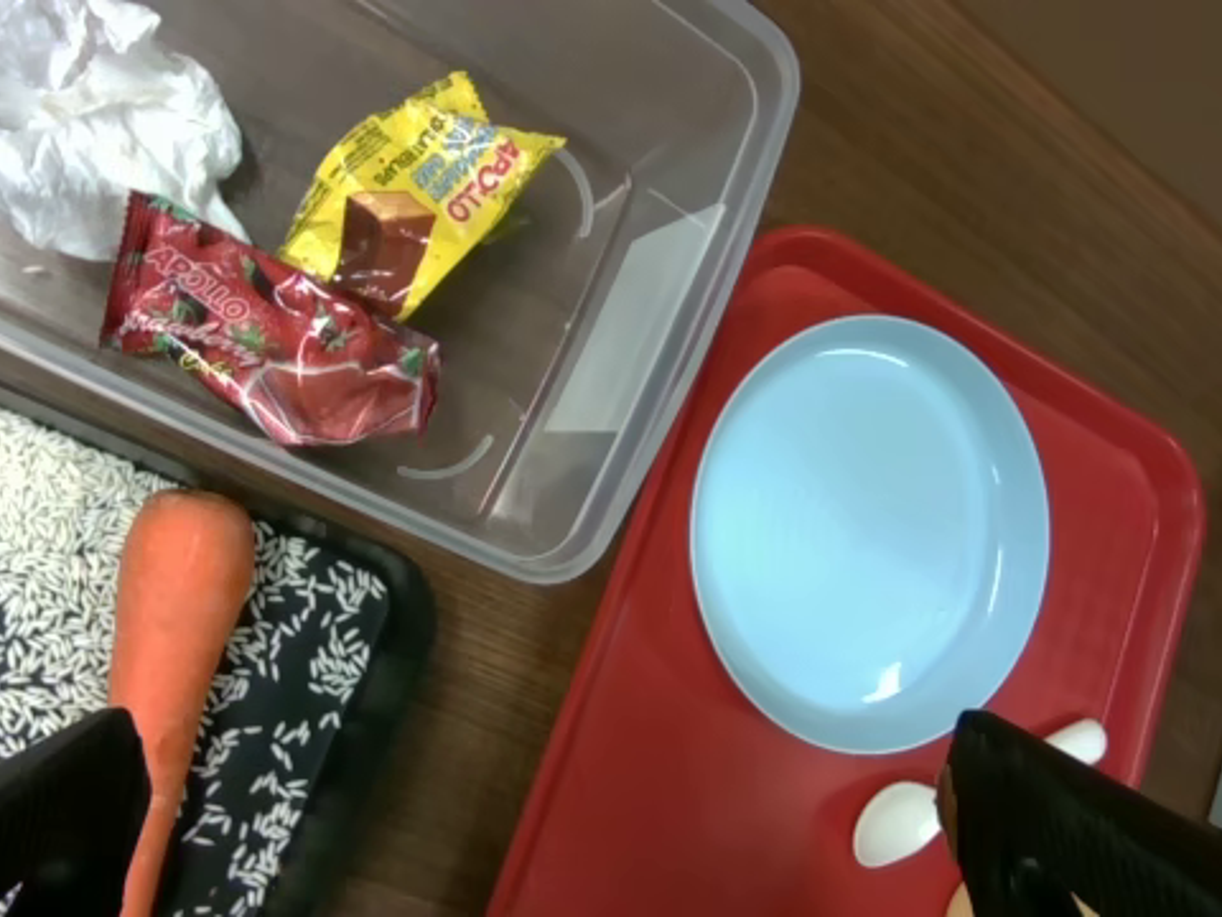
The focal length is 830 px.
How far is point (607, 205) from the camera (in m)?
0.336
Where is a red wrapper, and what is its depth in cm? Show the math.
Pixel: (314, 365)
Edges: (117, 265), (421, 426)
Size in pixels = √((421 − 117)² + (426 − 265)²) = 344 px
Actual size ≈ 10.5 cm
Depth = focal length × actual size / size in pixels = 830 × 10.5 / 344 = 25.3 cm
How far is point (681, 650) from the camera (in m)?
0.340
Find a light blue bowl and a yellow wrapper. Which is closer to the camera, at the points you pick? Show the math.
Light blue bowl: pixel (869, 500), depth ≈ 37.0 cm
Yellow wrapper: pixel (428, 169), depth ≈ 27.7 cm
Compare the depths: 27.7 < 37.0
Closer: yellow wrapper
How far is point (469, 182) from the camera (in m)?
0.278
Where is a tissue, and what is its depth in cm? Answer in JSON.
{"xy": [105, 113], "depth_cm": 24.7}
